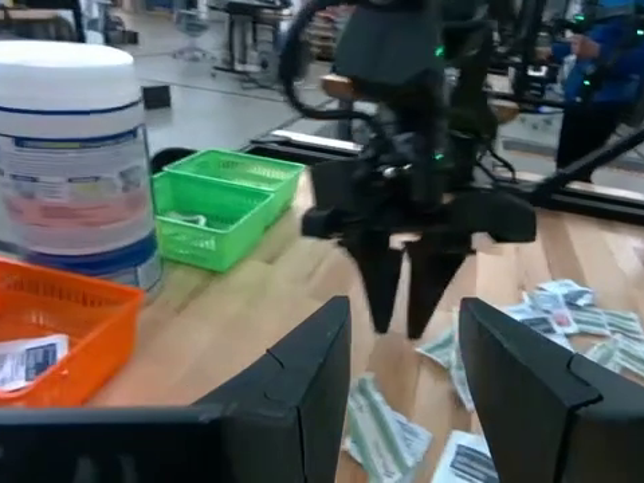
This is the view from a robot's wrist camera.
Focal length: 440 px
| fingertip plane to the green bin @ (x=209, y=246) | 33 cm |
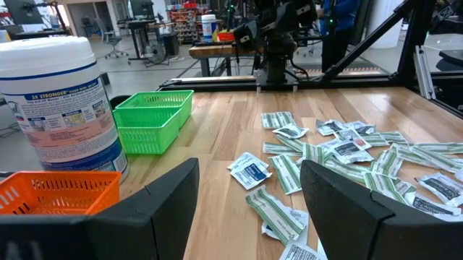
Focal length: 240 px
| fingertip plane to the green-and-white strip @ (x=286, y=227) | 12 cm |
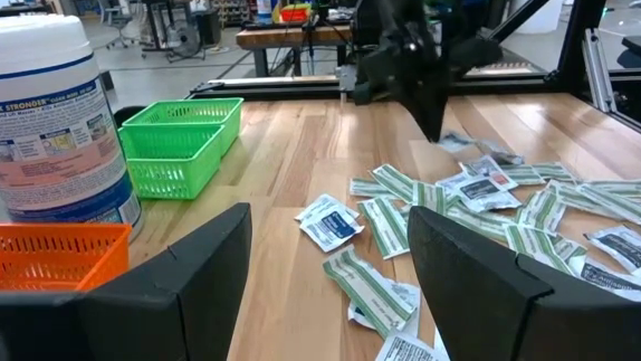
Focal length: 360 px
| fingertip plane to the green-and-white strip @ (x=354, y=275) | 16 cm |
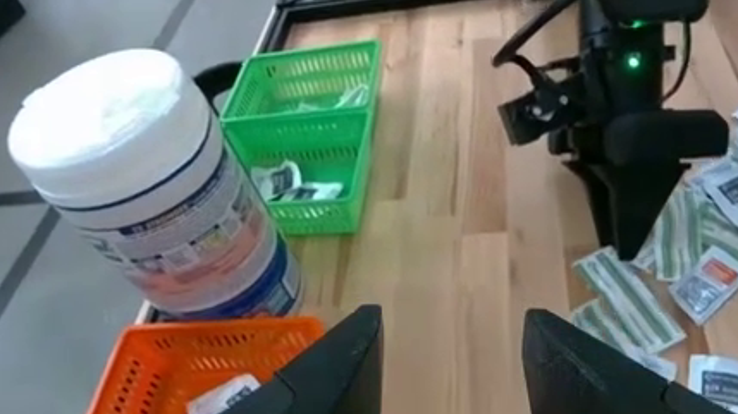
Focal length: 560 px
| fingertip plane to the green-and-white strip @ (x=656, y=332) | 25 cm |
